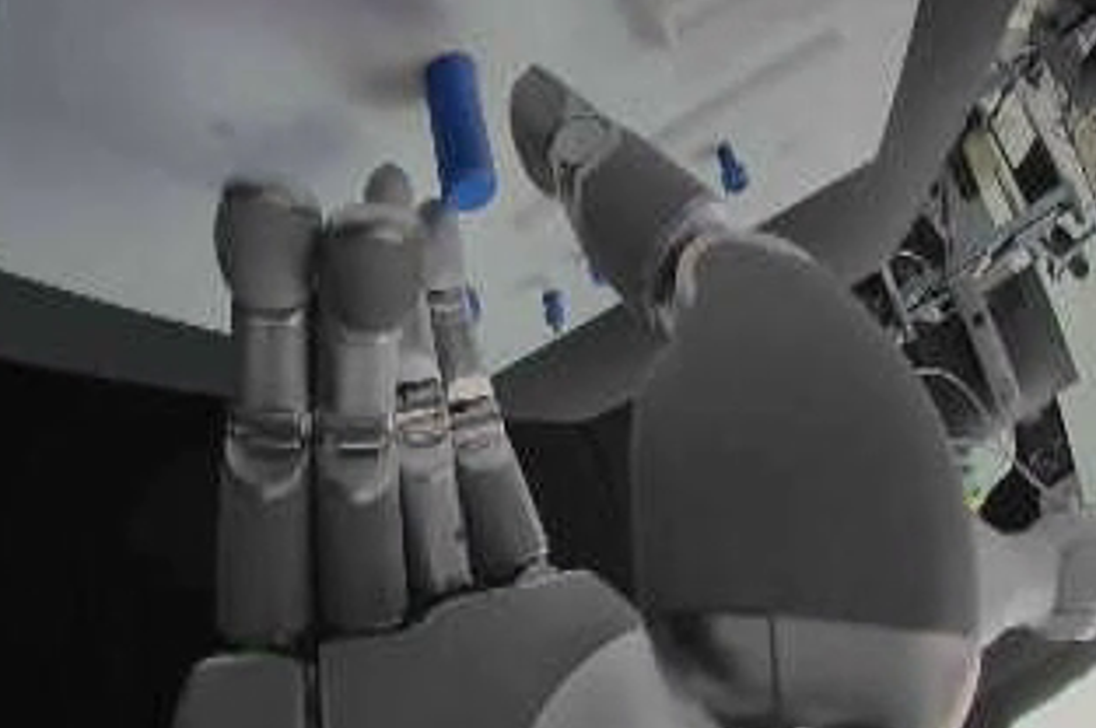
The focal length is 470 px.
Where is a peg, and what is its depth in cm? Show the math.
Pixel: (460, 120)
Edge pixels: (447, 53), (472, 212)
Size in the image = √((472 − 447)² + (212 − 53)²) = 161 px
Physical size ≈ 4.7 cm
Depth = focal length × physical size ÷ size in the image = 470 × 4.7 ÷ 161 = 13.7 cm
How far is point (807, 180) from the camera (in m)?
0.303
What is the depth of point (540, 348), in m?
0.430
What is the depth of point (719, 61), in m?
0.182
